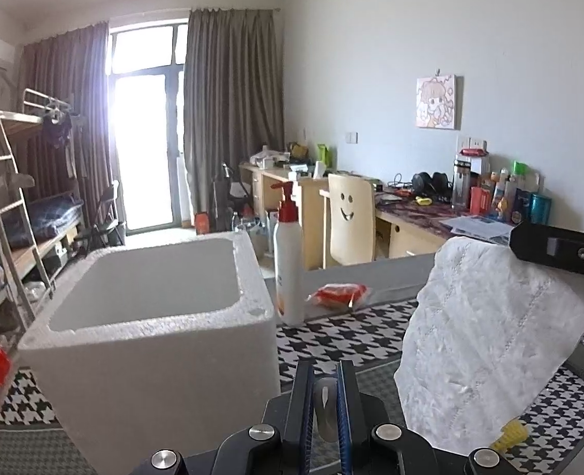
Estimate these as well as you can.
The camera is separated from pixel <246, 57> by 3.40 m.
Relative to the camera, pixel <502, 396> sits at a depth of 0.11 m.
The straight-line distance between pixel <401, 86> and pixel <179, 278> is 1.88 m.
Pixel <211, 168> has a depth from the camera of 3.60 m.
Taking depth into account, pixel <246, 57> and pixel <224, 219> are 1.99 m apart.
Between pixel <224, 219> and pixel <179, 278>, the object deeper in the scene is pixel <224, 219>.
